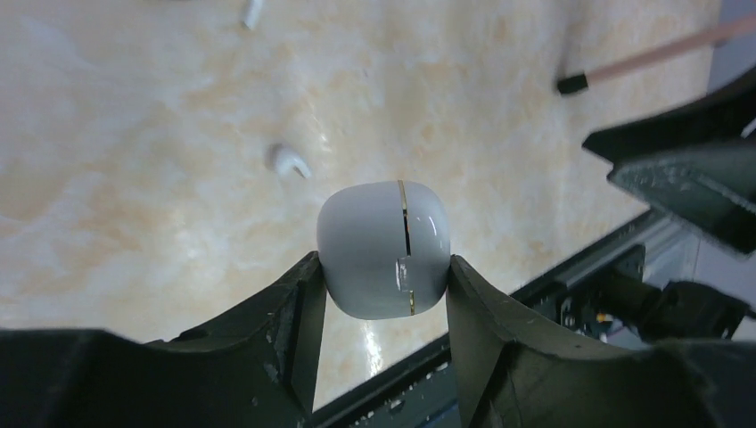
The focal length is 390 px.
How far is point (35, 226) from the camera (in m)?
0.202
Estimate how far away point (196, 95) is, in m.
0.225
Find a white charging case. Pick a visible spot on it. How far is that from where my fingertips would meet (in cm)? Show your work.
Where the fingertips would meet: at (384, 264), depth ≈ 14.9 cm
White charging case: at (384, 251), depth ≈ 12.5 cm
Ahead = object depth − fingertip depth = 12.5 − 14.9 = -2.4 cm
Right of the fingertips ≈ 0.0 cm
Down from the fingertips ≈ -0.7 cm
Straight-line distance = √(ahead² + right² + down²) = √((-2.4)² + 0.0² + (-0.7)²) = 2.5 cm
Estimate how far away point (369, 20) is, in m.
0.269
